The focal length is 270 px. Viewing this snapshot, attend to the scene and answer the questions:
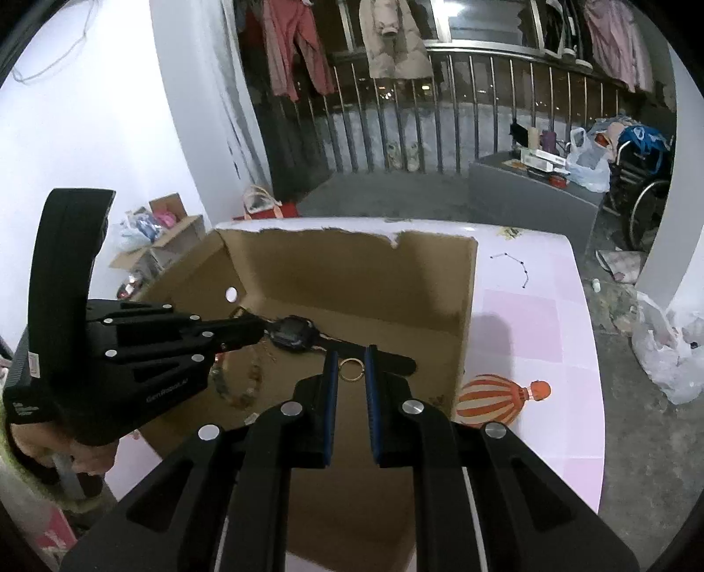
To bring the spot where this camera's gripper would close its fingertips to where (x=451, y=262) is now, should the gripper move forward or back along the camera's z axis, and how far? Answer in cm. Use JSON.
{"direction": "forward", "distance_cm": 8.3}

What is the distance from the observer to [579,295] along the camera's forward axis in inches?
10.03

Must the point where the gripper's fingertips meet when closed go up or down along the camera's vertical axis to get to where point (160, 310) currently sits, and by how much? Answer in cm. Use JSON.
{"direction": "up", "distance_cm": 2.3}

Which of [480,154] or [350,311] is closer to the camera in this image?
[350,311]

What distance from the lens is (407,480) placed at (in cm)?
16.8

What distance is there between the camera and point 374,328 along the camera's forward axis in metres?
0.29

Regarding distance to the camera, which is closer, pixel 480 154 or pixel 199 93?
pixel 199 93

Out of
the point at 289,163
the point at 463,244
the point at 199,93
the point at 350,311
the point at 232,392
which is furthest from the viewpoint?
the point at 289,163

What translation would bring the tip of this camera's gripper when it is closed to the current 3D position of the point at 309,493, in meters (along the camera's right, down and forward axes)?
(-0.032, 0.125, 0.041)

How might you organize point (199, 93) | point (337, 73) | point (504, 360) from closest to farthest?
1. point (504, 360)
2. point (199, 93)
3. point (337, 73)

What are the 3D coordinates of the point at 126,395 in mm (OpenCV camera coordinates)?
(-86, 40, 73)

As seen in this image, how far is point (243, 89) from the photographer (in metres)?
0.97

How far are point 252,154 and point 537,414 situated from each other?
146.4cm

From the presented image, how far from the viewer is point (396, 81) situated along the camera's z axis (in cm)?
155.1

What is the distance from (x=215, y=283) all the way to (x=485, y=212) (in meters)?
1.05

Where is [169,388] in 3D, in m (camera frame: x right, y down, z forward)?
(-0.076, 0.042, 0.092)

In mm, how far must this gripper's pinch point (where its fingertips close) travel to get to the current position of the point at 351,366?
135

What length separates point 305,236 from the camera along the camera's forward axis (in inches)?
10.24

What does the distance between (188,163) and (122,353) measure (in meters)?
1.23

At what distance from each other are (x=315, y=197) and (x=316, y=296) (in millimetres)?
1801

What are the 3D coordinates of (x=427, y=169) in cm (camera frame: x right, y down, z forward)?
(64.2, -99.5, 198.5)

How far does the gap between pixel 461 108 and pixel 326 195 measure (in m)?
1.25

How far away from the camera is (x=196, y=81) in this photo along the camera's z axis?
827 millimetres

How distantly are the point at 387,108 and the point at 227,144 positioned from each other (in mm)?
1292

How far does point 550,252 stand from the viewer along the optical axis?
0.32 meters

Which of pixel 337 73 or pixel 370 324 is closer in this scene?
pixel 370 324

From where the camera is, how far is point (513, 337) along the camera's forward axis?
243mm
